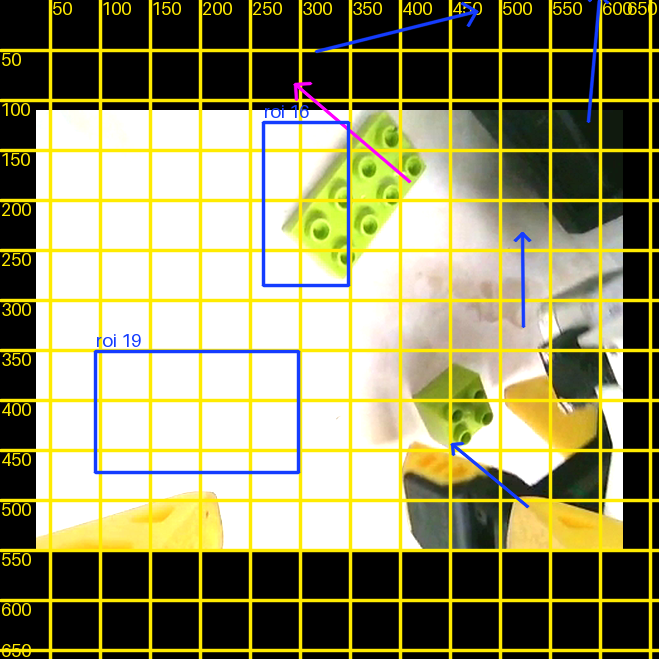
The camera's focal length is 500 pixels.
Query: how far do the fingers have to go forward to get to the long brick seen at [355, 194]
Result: Around 137mm forward.
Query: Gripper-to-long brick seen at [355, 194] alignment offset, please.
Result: Shift it 5mm to the left and 36mm up.
